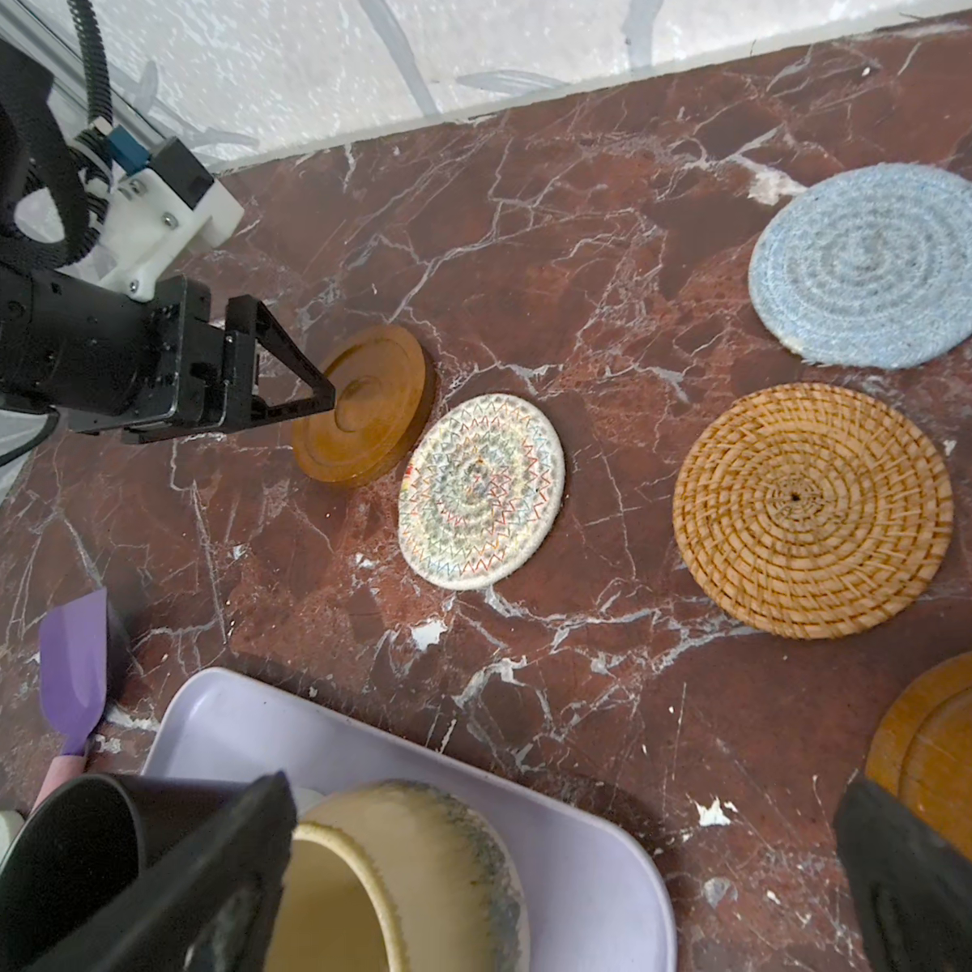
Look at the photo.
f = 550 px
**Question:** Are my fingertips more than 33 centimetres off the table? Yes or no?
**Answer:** no

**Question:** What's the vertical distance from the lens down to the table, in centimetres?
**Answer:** The camera is at 24.4 centimetres.

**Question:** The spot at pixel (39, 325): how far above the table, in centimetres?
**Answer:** It's 16.0 centimetres up.

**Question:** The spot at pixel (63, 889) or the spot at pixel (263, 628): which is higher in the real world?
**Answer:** The spot at pixel (63, 889) is higher.

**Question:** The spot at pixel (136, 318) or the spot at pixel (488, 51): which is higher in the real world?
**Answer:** It's the spot at pixel (136, 318).

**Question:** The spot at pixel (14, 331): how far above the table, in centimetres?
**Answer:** Its height is 16.6 centimetres.

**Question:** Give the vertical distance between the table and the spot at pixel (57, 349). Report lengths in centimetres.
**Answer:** It's 15.1 centimetres up.

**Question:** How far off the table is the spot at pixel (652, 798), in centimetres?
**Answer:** Its height is 0.0 centimetres.

